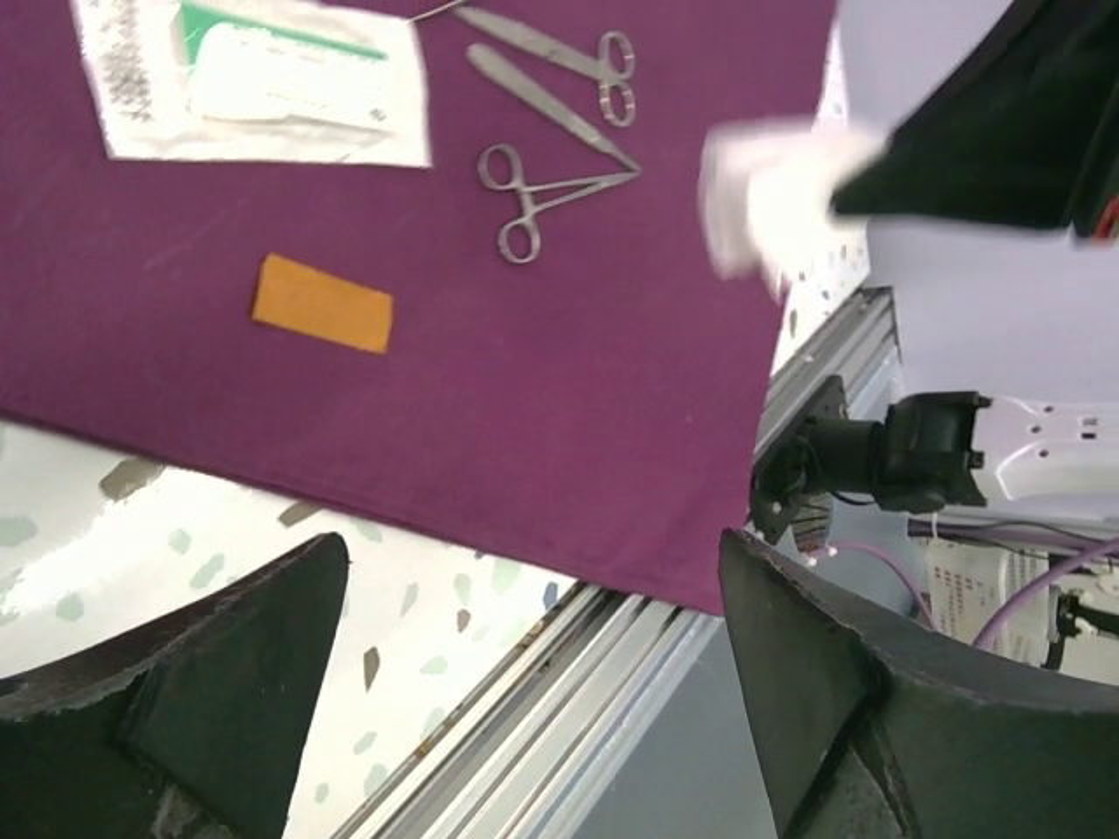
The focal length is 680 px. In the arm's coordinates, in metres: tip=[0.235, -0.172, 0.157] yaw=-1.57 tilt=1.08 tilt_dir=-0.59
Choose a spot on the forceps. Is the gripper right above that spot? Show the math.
Forceps: at (528, 200)
Going straight down, the gripper lands at: (254, 486)
Gap right in the image ≈ 0.137 m
Gap up in the image ≈ 0.135 m
Image right, in the arm's axes = (cos(yaw), sin(yaw)) = (cos(-1.57), sin(-1.57)) = (0.001, -1.000)
Image up, in the arm's axes = (-sin(yaw), cos(yaw)) = (1.000, 0.001)
Move = gap right × image right + gap up × image up = 0.137 × (0.001, -1.000) + 0.135 × (1.000, 0.001) = (0.135, -0.137) m
Target = tip + move = (0.235, -0.172) + (0.135, -0.137) = (0.370, -0.309) m
Distance to move = √(0.135² + (-0.137)²) = 0.192 m
Lined up (within 0.02 m)? 0.192 ≥ 0.02, so no
